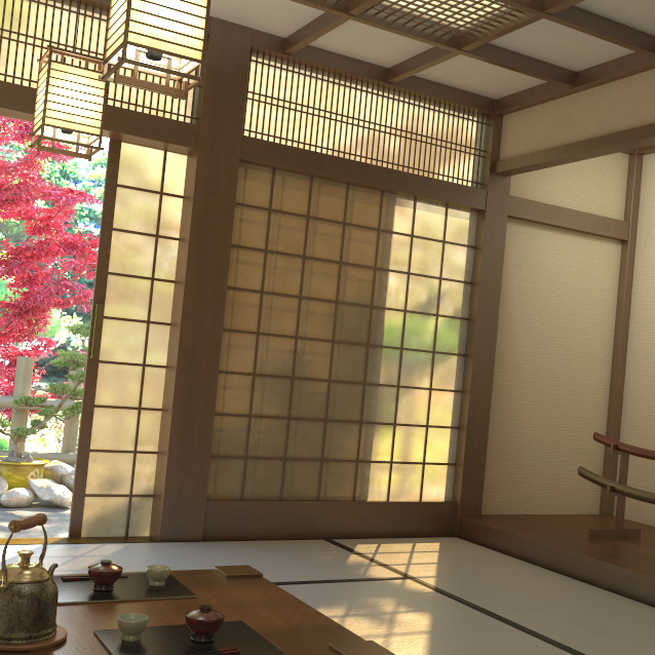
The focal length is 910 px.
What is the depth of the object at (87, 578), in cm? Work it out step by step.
Edge pixels: (60, 578), (127, 576)
Real span ~ 20.9 cm
Span in pixels = sqrt((127 - 60)**2 + (578 - 576)**2) = 67 px
Depth = focal length * real span / span in pixels = 910 * 20.9 / 67 = 283.9 cm
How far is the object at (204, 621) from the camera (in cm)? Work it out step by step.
Edge pixels: (185, 620), (224, 620)
Real span ~ 9.8 cm
Span in pixels = 224 - 185 = 39 px
Depth = focal length * real span / span in pixels = 910 * 9.8 / 39 = 228.7 cm
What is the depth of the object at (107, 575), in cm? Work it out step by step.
Edge pixels: (87, 571), (122, 571)
Real span ~ 10.3 cm
Span in pixels = 122 - 87 = 35 px
Depth = focal length * real span / span in pixels = 910 * 10.3 / 35 = 267.8 cm
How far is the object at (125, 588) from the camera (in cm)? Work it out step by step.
Edge pixels: (57, 598), (193, 592)
Real span ~ 41.0 cm
Span in pixels = sqrt((193 - 57)**2 + (598 - 592)**2) = 136 px
Depth = focal length * real span / span in pixels = 910 * 41.0 / 136 = 274.3 cm
